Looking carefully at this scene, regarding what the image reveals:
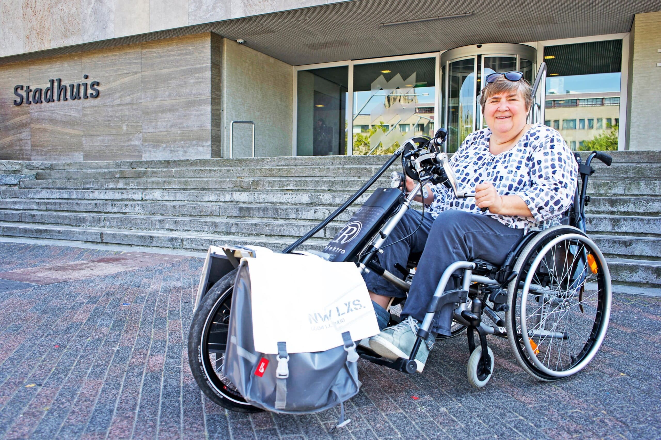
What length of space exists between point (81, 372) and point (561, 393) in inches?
91.0

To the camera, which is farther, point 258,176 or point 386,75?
point 386,75

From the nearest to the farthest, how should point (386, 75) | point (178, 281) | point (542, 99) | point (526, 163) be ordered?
point (526, 163) → point (178, 281) → point (542, 99) → point (386, 75)

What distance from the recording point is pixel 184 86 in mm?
11945

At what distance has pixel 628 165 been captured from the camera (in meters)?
6.47

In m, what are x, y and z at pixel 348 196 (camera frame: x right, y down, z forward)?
(0.24, -0.31, 6.39)

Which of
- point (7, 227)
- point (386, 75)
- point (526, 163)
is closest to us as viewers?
point (526, 163)

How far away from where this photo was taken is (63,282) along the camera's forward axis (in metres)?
4.39

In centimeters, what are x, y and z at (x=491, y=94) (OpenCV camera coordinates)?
(84, -65, 252)

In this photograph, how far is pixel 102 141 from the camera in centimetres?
1306

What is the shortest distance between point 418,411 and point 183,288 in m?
2.76

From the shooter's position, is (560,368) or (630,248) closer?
(560,368)

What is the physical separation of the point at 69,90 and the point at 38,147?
2.03 meters

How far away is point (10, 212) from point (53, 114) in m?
6.61

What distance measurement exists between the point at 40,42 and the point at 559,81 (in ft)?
44.0

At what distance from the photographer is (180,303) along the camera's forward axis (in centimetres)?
372

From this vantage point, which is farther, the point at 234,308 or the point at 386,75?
the point at 386,75

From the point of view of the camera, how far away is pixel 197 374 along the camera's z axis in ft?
6.09

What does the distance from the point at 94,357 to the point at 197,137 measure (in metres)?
9.84

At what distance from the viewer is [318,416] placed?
6.57 ft

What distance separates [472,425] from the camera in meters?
1.93

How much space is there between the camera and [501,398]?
2.18 m

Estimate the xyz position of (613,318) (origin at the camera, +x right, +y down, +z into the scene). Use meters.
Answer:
(2.01, 0.70, 3.43)
